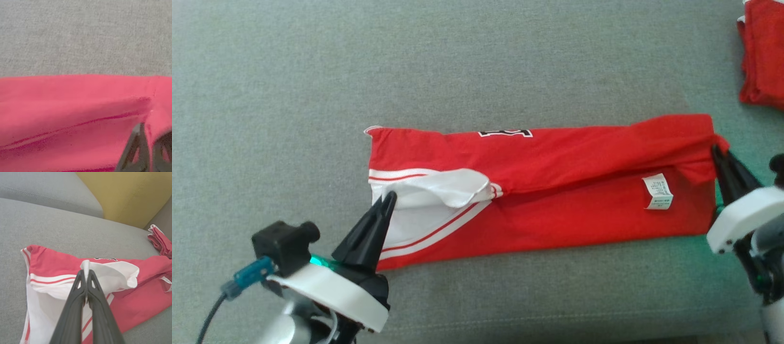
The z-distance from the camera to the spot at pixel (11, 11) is 26 centimetres.
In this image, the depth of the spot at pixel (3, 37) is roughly 23 centimetres.
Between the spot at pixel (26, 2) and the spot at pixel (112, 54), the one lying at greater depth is the spot at pixel (26, 2).
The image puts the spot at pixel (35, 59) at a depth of 21 centimetres.
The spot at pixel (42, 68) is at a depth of 20 centimetres.
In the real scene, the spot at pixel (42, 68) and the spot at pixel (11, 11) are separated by 8 centimetres, point to point.
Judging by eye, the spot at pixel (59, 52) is 21 centimetres from the camera.
